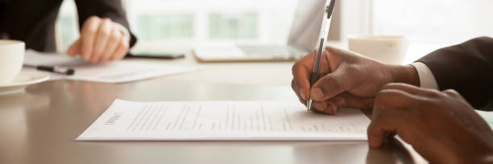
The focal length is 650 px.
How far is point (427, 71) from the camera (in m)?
0.79
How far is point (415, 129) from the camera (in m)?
0.60
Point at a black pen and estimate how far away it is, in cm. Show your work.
Pixel: (54, 69)
Edge pixels: (24, 65), (74, 71)
Apparent size = sqrt((74 - 24)^2 + (71 - 65)^2) = 50 px
Physical size: about 7.9 cm
Depth = focal length * physical size / apparent size = 650 * 7.9 / 50 = 102.7 cm
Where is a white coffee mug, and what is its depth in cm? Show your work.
Pixel: (380, 47)
Edge pixels: (349, 43), (406, 51)
Apparent size = sqrt((406 - 349)^2 + (51 - 43)^2) = 58 px
Physical size: about 8.5 cm
Depth = focal length * physical size / apparent size = 650 * 8.5 / 58 = 95.3 cm
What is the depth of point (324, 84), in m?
0.72
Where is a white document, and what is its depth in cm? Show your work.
Pixel: (223, 121)
Edge pixels: (95, 121), (368, 124)
Apparent size = sqrt((368 - 95)^2 + (124 - 121)^2) = 273 px
Physical size: about 29.6 cm
Depth = focal length * physical size / apparent size = 650 * 29.6 / 273 = 70.5 cm
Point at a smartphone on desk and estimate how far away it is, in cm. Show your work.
Pixel: (155, 55)
Edge pixels: (125, 56), (184, 55)
Apparent size = sqrt((184 - 125)^2 + (56 - 55)^2) = 59 px
Physical size: about 11.0 cm
Depth = focal length * physical size / apparent size = 650 * 11.0 / 59 = 121.2 cm
